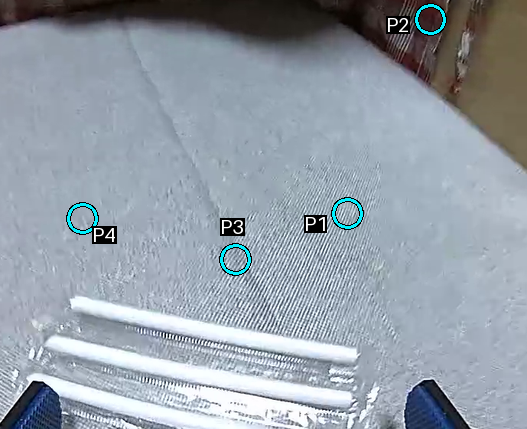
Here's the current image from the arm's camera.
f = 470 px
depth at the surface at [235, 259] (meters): 0.174
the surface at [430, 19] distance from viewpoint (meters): 0.285
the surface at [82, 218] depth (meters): 0.178
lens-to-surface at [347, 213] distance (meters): 0.201
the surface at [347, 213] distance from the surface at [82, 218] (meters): 0.110
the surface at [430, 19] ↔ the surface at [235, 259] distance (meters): 0.223
